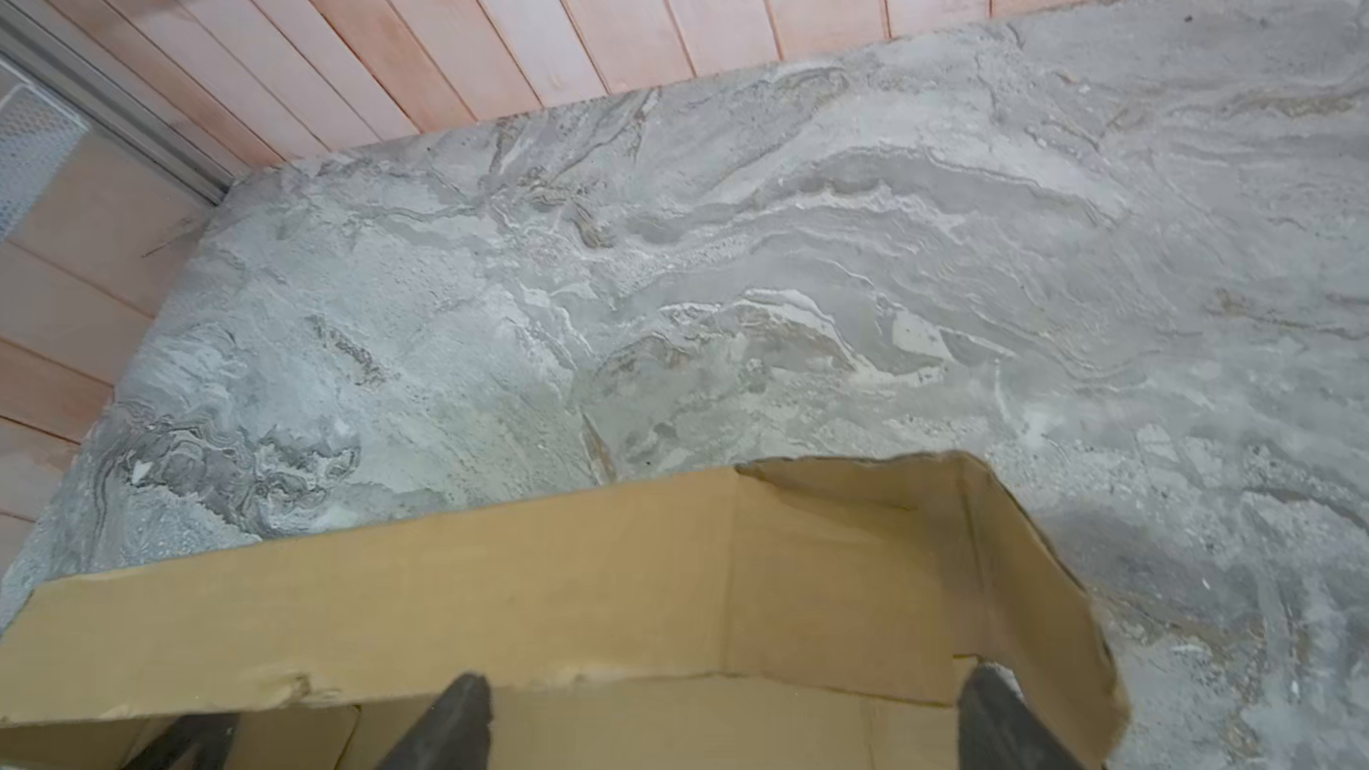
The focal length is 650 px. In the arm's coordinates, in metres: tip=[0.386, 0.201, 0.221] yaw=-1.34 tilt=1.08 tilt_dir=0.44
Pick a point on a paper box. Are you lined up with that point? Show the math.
Paper box: at (541, 603)
Spot straight below the gripper: (898, 753)
Error right in the image ≈ -0.057 m
Error up in the image ≈ 0.025 m
Image right, in the arm's axes = (cos(yaw), sin(yaw)) = (cos(-1.34), sin(-1.34)) = (0.229, -0.973)
Image up, in the arm's axes = (-sin(yaw), cos(yaw)) = (0.973, 0.229)
Move = error right * image right + error up * image up = -0.057 * (0.229, -0.973) + 0.025 * (0.973, 0.229) = (0.011, 0.061) m
Target = tip + move = (0.386, 0.201) + (0.011, 0.061) = (0.397, 0.262) m
Distance to move = sqrt(0.011^2 + 0.061^2) = 0.062 m
Lined up (within 0.02 m)? 0.062 >= 0.02, so no
